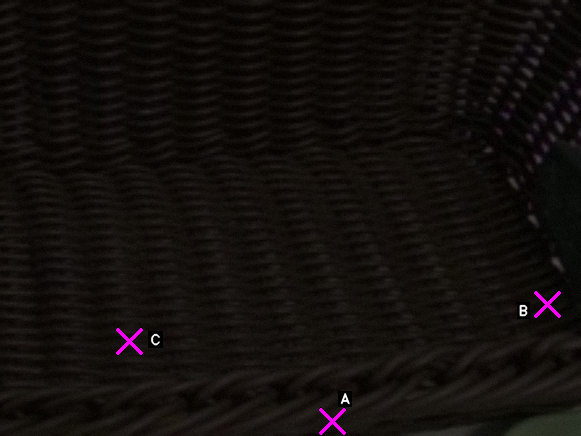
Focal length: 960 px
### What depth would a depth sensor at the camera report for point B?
39.3 cm

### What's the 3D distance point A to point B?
17.4 cm

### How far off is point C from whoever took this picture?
34.4 cm

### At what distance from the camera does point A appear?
24.4 cm

